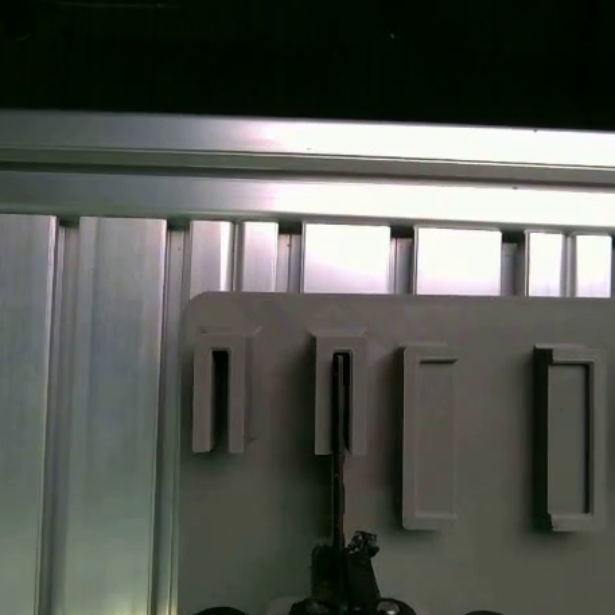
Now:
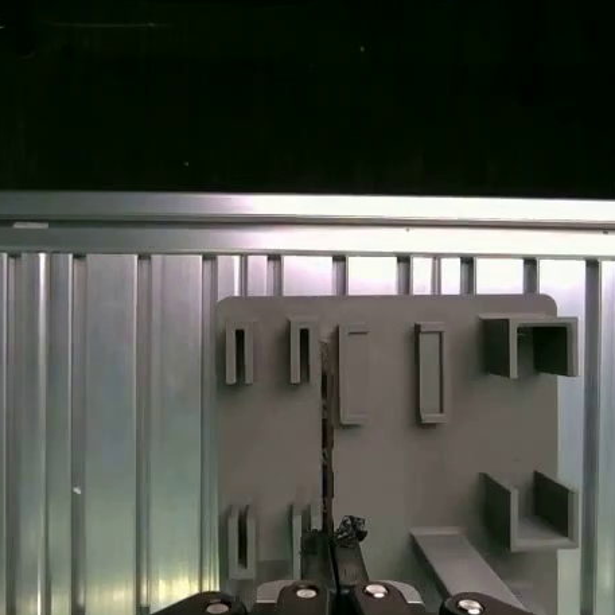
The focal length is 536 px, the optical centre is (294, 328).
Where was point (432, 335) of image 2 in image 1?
[572, 370]
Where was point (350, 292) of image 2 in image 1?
[420, 289]
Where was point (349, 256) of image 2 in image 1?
[419, 227]
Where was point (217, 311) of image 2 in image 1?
[187, 316]
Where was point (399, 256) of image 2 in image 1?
[505, 230]
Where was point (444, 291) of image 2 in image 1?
[583, 292]
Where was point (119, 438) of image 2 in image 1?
[11, 530]
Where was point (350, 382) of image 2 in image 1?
[421, 451]
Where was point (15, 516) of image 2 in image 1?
out of view
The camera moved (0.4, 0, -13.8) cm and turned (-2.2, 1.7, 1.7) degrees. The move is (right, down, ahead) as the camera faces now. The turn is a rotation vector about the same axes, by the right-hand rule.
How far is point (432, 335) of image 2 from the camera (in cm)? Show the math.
In image 1: (572, 370)
Lens distortion: small
Without the rotation = (572, 370) rotated by (2.2, -1.7, -1.7) degrees = (552, 341)
Disparity in x = 552 - 432 = 120 px
Pixels from centre = 552 - 294 = 258 px
Depth = (focal length × move right - pixels from centre × move ahead) / disparity = (536 × 0.4 - 258 × (-13.8)) / 120 = (214.4 - (-3560.4)) / 120 = 3774.8 / 120 = 31.5 cm
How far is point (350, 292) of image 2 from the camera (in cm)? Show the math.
In image 1: (420, 289)
Lens distortion: small
Without the rotation = (420, 289) rotated by (2.2, -1.7, -1.7) degrees = (402, 265)
Disparity in x = 402 - 350 = 52 px
Pixels from centre = 402 - 294 = 108 px
Depth = (focal length × move right - pixels from centre × move ahead) / disparity = (536 × 0.4 - 108 × (-13.8)) / 52 = (214.4 - (-1490.4)) / 52 = 1704.8 / 52 = 32.8 cm
